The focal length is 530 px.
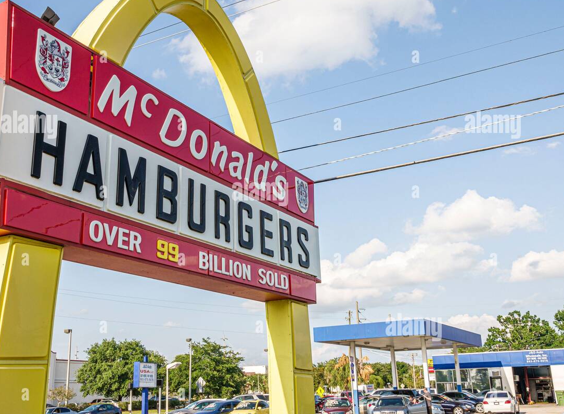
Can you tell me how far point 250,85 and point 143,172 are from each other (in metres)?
5.27

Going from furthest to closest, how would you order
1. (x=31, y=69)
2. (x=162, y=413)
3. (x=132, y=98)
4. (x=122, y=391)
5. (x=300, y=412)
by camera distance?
(x=122, y=391) > (x=162, y=413) > (x=300, y=412) > (x=132, y=98) > (x=31, y=69)

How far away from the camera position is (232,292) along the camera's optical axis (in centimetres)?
1073

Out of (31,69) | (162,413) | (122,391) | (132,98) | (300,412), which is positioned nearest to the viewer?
(31,69)

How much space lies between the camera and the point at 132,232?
7969 mm

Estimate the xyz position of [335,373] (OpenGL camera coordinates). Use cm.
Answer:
(737, -2287, -7265)

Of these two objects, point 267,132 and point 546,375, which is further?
point 546,375

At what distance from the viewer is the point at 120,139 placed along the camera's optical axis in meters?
8.10

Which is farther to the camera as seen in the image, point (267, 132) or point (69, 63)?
point (267, 132)

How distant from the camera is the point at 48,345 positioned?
250 inches

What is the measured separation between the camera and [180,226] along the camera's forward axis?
8970 millimetres

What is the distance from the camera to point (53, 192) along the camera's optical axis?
6.81 meters

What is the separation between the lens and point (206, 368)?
60359 millimetres

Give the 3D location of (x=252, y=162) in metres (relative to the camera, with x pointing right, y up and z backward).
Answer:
(-0.64, 0.96, -11.49)

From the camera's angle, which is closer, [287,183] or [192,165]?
[192,165]

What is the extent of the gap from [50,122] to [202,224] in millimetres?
3363

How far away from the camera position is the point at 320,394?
3273 cm

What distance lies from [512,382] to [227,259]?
4952cm

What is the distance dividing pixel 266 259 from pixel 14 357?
5992 millimetres

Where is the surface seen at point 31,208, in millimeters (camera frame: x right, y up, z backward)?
(-3103, -19, -6436)

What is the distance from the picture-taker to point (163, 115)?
9133mm

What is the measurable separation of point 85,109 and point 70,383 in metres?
73.7

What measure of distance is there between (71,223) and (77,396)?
71505 mm
